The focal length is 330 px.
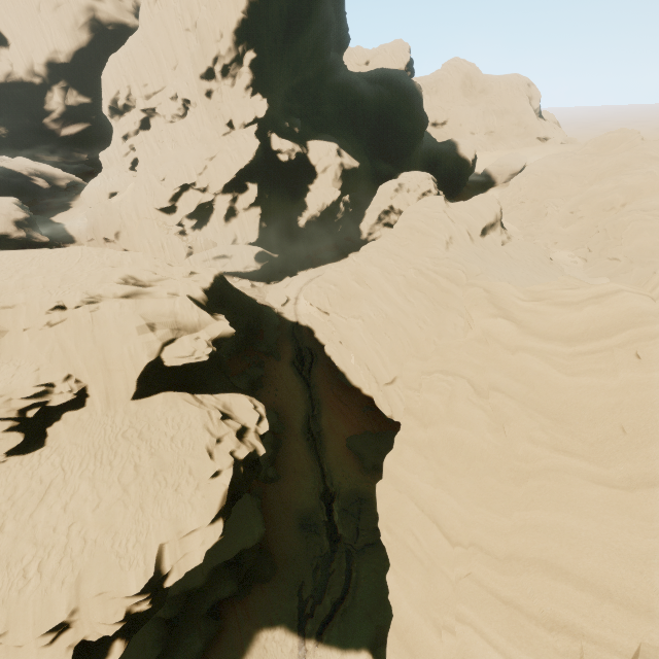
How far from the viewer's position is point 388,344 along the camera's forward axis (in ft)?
109

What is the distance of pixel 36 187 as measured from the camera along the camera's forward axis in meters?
64.4

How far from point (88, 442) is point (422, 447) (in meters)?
15.1

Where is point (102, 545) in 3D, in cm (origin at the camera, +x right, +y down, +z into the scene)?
(-826, 785, 1199)

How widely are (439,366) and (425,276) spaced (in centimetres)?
2375

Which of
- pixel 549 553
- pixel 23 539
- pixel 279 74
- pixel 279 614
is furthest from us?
pixel 279 74

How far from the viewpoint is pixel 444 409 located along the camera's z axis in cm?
1218

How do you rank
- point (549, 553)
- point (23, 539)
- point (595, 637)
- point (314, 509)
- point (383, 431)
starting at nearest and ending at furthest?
point (595, 637) → point (549, 553) → point (23, 539) → point (314, 509) → point (383, 431)

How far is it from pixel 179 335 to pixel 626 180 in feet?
205

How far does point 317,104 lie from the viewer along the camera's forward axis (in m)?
61.5

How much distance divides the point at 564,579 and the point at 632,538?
141cm

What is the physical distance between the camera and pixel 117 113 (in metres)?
61.7

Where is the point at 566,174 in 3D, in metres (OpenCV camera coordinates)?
(42.72, -27.90, 59.31)

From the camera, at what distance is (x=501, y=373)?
1130cm

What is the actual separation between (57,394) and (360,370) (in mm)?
23685

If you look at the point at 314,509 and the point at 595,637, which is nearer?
the point at 595,637

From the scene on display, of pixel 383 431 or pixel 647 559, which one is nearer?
pixel 647 559

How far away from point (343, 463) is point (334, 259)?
37783mm

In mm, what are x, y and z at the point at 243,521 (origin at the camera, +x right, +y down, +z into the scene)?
(-6226, 13906, 23859)

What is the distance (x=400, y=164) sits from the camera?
6912 centimetres

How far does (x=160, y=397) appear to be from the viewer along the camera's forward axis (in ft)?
57.9

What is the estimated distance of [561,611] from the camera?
5754 mm

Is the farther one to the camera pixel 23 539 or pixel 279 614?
pixel 279 614
